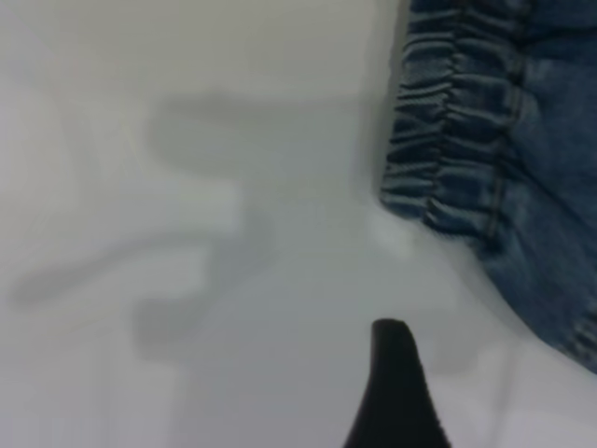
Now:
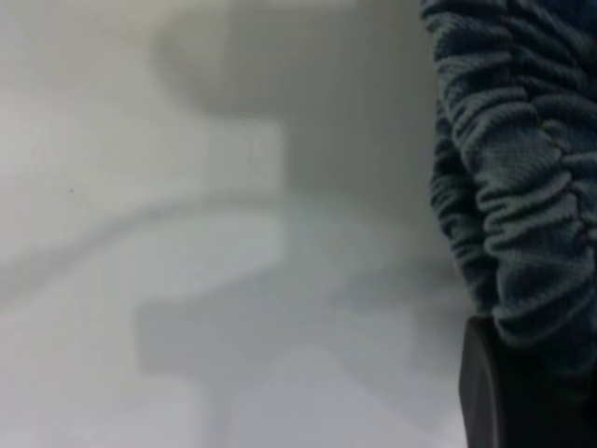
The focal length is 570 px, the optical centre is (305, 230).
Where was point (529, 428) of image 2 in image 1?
on the gripper
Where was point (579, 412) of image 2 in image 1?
on the gripper
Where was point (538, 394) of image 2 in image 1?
on the gripper
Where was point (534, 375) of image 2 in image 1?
on the gripper
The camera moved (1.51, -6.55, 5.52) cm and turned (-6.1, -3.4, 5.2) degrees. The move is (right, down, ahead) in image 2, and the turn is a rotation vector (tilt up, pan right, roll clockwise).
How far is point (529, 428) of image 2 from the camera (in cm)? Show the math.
Same point in image 1: it moves with the camera, so can't triangulate
Estimated depth ≈ 8.6 cm
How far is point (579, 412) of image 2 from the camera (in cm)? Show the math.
Same point in image 1: it moves with the camera, so can't triangulate
Estimated depth ≈ 9.3 cm
